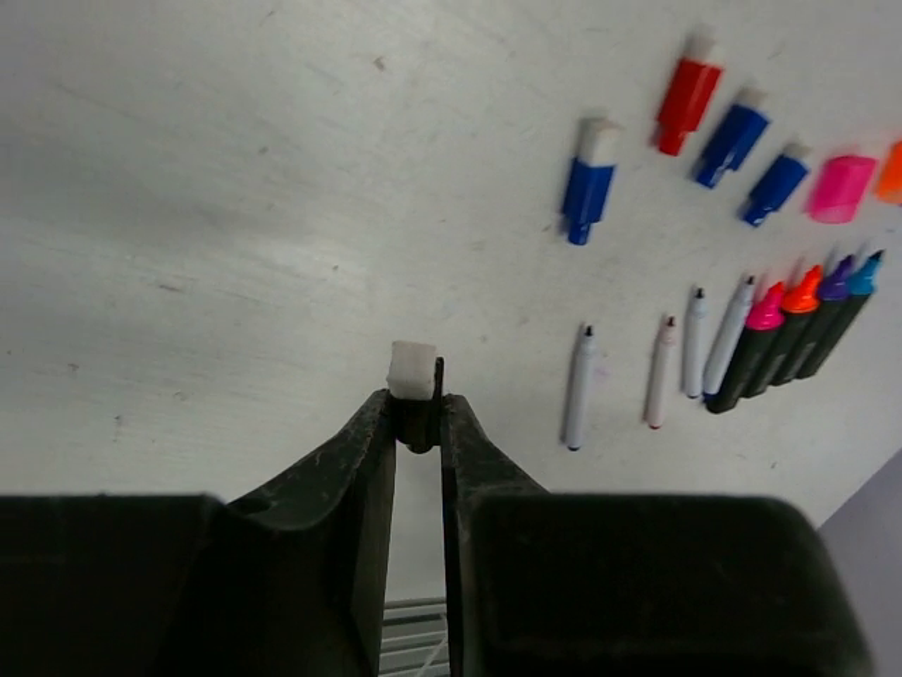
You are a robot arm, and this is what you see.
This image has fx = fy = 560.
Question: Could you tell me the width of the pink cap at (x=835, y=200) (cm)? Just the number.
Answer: 2.4

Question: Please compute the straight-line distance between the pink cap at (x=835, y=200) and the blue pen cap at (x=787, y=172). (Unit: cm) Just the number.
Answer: 4.9

